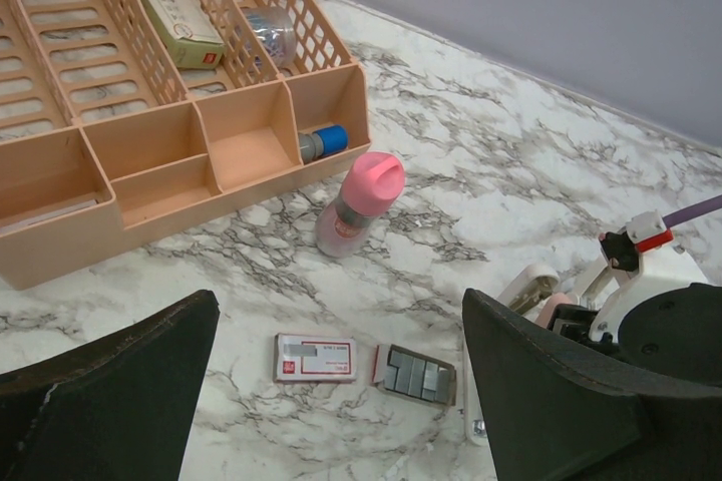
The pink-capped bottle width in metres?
0.035 m
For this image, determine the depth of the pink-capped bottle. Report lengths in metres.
0.313 m
